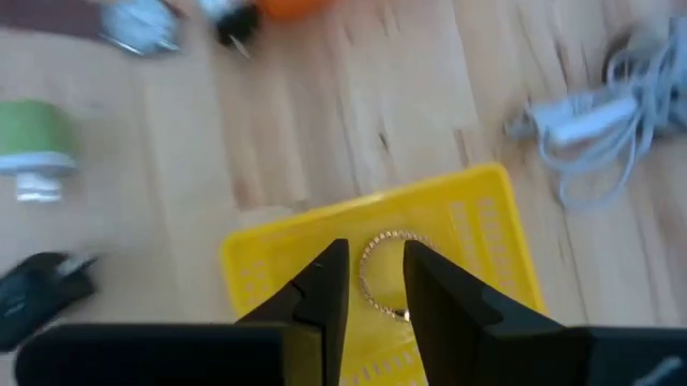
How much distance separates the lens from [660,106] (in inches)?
9.28

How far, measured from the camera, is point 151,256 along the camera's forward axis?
20.9 centimetres

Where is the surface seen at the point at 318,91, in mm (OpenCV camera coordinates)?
(-17, -69, 234)

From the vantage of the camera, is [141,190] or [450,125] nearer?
[141,190]

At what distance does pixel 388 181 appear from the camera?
0.781 feet

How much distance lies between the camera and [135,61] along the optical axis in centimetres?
21.5

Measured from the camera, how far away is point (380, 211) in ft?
0.757

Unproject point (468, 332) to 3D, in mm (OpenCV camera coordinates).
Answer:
(22, 25, 62)

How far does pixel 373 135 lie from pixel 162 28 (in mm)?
147

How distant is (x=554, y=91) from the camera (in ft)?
0.872

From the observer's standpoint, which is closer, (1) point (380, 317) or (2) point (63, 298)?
(2) point (63, 298)

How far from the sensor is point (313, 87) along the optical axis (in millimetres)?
234

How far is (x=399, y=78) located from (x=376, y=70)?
18 millimetres

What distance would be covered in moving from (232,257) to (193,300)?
7.2 cm

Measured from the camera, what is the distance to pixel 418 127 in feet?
0.802

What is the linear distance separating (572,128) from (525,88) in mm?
49

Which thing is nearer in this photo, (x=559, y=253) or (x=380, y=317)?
(x=380, y=317)
